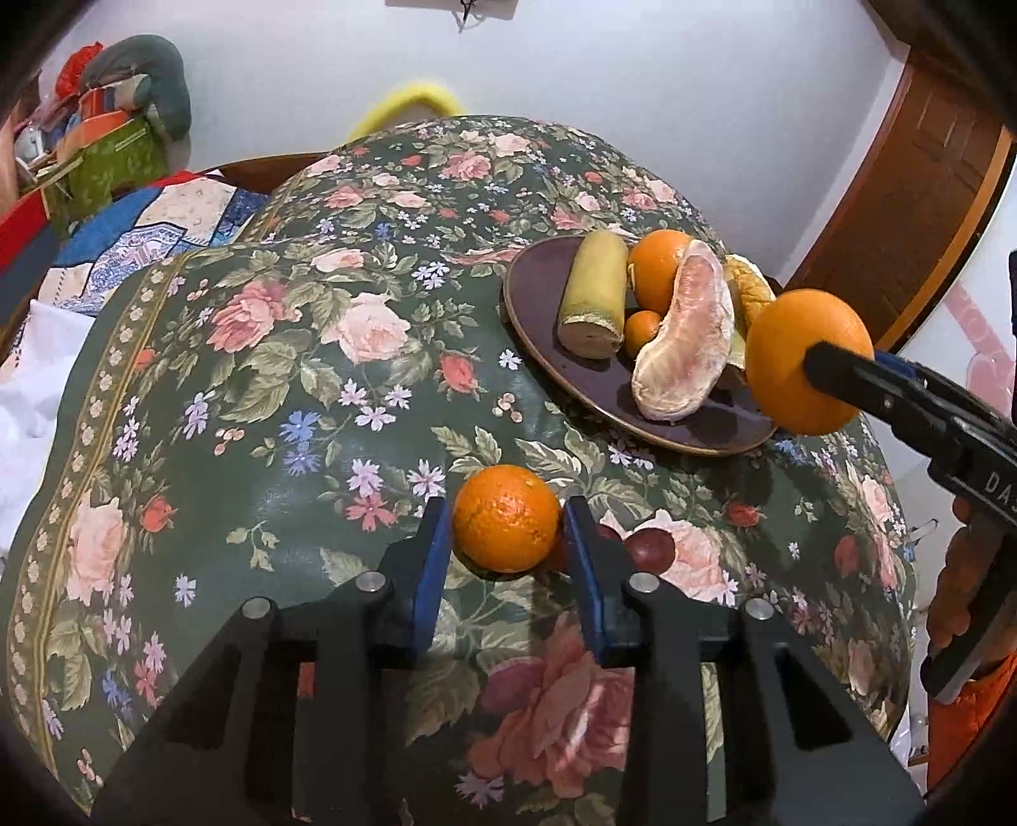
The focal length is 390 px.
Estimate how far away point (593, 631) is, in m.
0.071
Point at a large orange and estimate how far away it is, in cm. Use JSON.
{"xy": [784, 339], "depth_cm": 12.4}
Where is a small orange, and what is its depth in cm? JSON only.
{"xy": [507, 518], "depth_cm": 11.6}
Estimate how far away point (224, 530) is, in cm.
10.1
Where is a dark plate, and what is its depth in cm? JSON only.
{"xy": [541, 347], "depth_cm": 19.1}
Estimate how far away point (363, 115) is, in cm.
98.6
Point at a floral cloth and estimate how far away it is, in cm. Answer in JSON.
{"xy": [286, 394], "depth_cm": 14.2}
